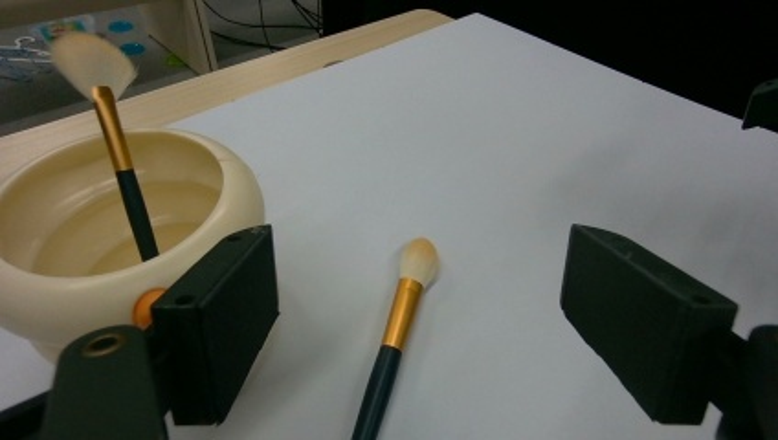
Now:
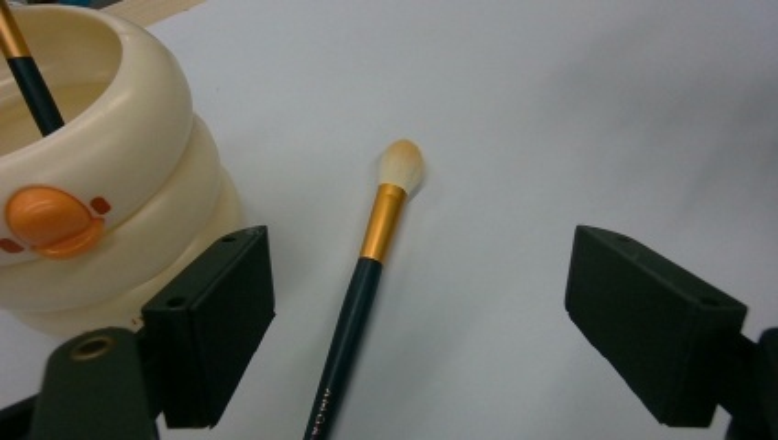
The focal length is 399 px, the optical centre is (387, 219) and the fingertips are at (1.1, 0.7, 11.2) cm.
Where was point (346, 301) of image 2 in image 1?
[369, 387]
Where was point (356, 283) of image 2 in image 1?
[378, 370]
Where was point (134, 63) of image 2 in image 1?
[228, 186]
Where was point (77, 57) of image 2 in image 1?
[159, 163]
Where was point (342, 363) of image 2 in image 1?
[367, 437]
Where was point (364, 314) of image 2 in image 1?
[384, 400]
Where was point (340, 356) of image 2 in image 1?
[365, 433]
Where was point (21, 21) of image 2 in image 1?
[129, 139]
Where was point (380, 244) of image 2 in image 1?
[400, 333]
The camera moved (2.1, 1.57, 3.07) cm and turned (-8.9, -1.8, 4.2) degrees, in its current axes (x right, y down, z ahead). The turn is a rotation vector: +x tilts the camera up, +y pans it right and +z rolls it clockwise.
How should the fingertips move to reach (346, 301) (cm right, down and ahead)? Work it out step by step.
Match in image 1: (369, 387)
Lens distortion: small
Without the rotation = (369, 387) rotated by (8.9, 1.8, -4.2) degrees = (392, 318)
Shift in x = 392 - 346 = 46 px
Pixels from centre = 392 - 387 = 5 px
Depth = (focal length · move right - pixels from centre · move ahead) / shift = (399 · 2.1 - 5 · 3.07) / 46 = (837.9 - 15.35) / 46 = 822.55 / 46 = 17.9 cm
Right of the camera = (x - centre x) · depth / focal length = (346 - 387) · 17.9 / 399 = -1.8 cm
Down from the camera = (y - centre y) · depth / focal length = (301 - 219) · 17.9 / 399 = 3.7 cm
Offset = (right, down, depth) - fingertips = (-1.8, 3.7, 17.9) - (1.1, 0.7, 11.2) = (-2.9, 3.0, 6.7) cm
If I closed now, would that point be between the fingertips? no
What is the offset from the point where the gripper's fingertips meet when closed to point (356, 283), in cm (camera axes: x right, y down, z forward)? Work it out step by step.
Match in image 1: (378, 370)
Lens distortion: small
Without the rotation = (378, 370) rotated by (8.9, 1.8, -4.2) degrees = (399, 302)
Shift in x = 399 - 356 = 43 px
Pixels from centre = 399 - 387 = 12 px
Depth = (focal length · move right - pixels from centre · move ahead) / shift = (399 · 2.1 - 12 · 3.07) / 43 = (837.9 - 36.84) / 43 = 801.06 / 43 = 18.6 cm
Right of the camera = (x - centre x) · depth / focal length = (356 - 387) · 18.6 / 399 = -1.4 cm
Down from the camera = (y - centre y) · depth / focal length = (283 - 219) · 18.6 / 399 = 3.0 cm
Offset = (right, down, depth) - fingertips = (-1.4, 3.0, 18.6) - (1.1, 0.7, 11.2) = (-2.5, 2.3, 7.4) cm
If I closed now, would that point be between the fingertips? no
